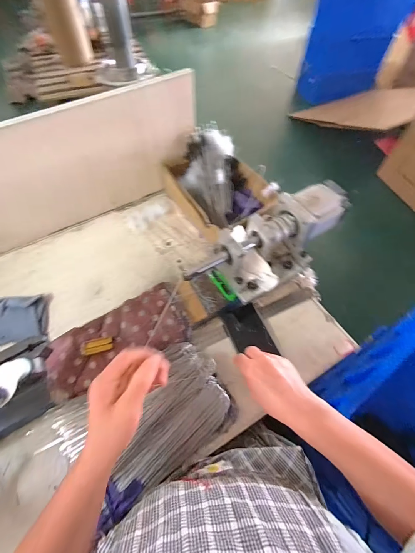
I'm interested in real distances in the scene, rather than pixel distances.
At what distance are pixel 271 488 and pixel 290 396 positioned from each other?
0.099 m

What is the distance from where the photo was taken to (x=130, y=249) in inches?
26.22

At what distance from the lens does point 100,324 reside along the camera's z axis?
49.7 cm

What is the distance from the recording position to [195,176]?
2.293 feet

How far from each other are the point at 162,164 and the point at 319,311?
21.06 inches

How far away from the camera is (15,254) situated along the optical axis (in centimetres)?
64.3

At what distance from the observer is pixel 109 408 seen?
27.6 centimetres

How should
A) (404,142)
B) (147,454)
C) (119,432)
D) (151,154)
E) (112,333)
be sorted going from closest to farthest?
(119,432) < (147,454) < (112,333) < (151,154) < (404,142)

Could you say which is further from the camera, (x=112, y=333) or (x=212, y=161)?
(x=212, y=161)

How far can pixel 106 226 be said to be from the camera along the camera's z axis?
2.301 feet

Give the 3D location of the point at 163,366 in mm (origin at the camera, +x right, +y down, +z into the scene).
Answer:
(-56, 111, 334)

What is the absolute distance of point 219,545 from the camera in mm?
230

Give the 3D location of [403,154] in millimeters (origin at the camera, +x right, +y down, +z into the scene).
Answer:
(1315, -825, 1784)

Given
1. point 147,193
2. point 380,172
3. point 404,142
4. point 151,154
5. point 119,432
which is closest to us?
point 119,432

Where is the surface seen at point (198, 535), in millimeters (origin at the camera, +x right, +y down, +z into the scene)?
(-9, 223, 238)

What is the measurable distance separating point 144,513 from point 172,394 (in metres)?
0.187

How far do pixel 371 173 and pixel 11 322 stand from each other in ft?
8.356

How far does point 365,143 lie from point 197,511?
256.3 centimetres

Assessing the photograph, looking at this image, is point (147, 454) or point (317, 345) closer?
point (147, 454)

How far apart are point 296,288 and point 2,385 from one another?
543 mm

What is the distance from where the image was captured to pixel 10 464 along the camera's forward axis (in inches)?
17.41

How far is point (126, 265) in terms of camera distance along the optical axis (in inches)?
25.37

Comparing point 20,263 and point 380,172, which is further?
point 380,172
